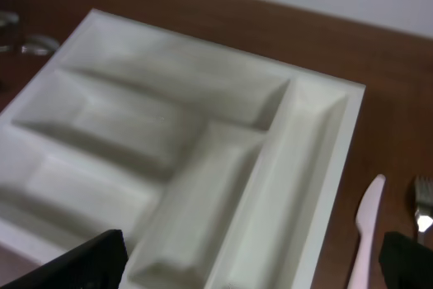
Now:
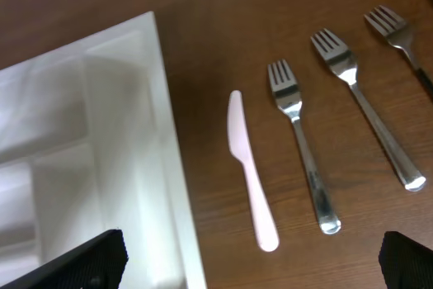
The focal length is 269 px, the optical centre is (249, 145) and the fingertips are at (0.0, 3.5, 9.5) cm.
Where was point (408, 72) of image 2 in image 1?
out of view
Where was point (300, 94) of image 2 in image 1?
out of view
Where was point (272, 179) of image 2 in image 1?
[380, 264]
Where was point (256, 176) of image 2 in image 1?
[368, 252]
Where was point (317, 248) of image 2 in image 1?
out of view
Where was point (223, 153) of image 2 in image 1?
[349, 215]
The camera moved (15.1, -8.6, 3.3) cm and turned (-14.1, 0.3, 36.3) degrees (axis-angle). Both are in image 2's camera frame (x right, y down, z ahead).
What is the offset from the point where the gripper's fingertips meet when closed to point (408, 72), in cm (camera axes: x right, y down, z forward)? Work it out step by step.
Match in image 1: out of view, so can't triangulate
Depth ~ 26.7 cm
Right of the camera ~ 16.0 cm
Down from the camera ~ -7.4 cm
Offset = (right, down, depth) - fingertips = (16.0, -7.4, 26.7) - (0.0, 3.5, 9.5) = (16.0, -10.9, 17.2) cm
Between the fingers? no
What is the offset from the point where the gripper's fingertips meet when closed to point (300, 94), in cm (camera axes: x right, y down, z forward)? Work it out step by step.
Match in image 1: out of view, so can't triangulate
Depth ~ 28.6 cm
Right of the camera = (x - centre x) * depth / focal length = (300 - 249) * 28.6 / 269 = 5.4 cm
Down from the camera = (y - centre y) * depth / focal length = (94 - 145) * 28.6 / 269 = -5.4 cm
Offset = (right, down, depth) - fingertips = (5.4, -5.4, 28.6) - (0.0, 3.5, 9.5) = (5.4, -8.9, 19.1) cm
Between the fingers? no
